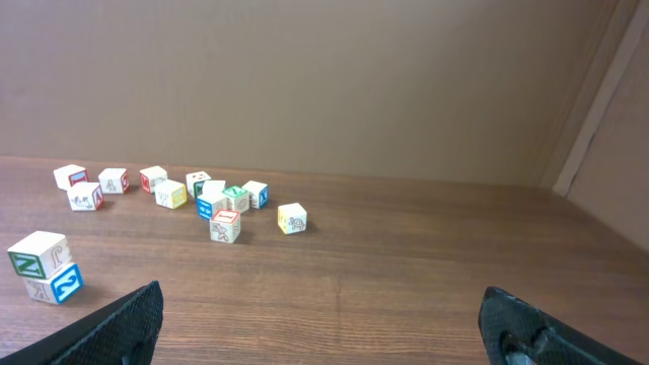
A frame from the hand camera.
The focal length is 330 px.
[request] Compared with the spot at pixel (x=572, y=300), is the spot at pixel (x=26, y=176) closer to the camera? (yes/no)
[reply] No.
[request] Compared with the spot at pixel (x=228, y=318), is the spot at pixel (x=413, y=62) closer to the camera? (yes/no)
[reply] No.
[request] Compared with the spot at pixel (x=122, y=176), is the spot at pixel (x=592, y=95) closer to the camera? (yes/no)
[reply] No.
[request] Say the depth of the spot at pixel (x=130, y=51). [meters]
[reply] Approx. 0.541 metres.
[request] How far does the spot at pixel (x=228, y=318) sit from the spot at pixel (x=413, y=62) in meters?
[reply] Approx. 0.492 metres.
